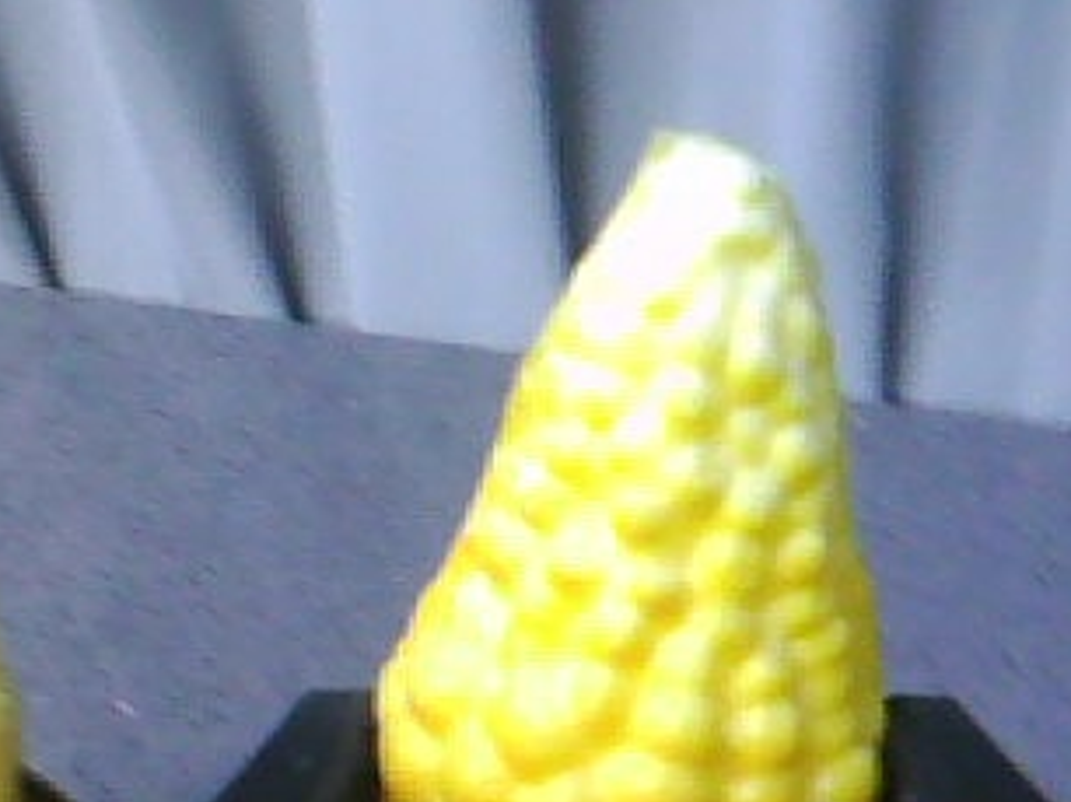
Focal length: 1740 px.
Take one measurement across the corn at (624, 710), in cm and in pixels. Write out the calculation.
True size: about 3.1 cm
Endpoints: (379, 710), (880, 710)
Apparent size = 880 - 379 = 501 px
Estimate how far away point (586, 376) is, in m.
0.103
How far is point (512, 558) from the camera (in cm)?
10.2
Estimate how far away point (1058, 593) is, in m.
0.599
